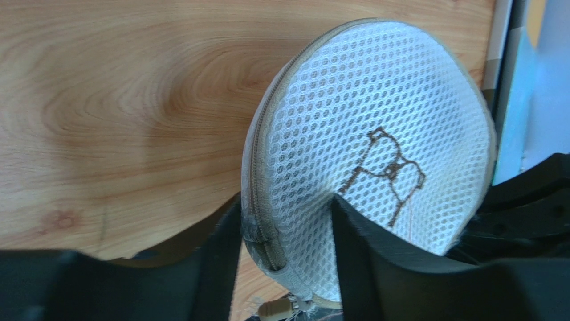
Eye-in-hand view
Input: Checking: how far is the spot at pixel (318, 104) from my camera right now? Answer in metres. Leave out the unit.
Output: 0.126
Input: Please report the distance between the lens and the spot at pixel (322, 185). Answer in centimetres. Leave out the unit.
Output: 13.4
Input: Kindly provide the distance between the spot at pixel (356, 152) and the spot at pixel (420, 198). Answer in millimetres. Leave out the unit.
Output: 59
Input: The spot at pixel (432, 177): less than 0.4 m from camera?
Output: Yes.
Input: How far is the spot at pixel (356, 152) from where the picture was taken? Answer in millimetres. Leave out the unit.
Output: 141
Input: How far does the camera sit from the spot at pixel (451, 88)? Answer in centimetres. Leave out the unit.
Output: 16.5
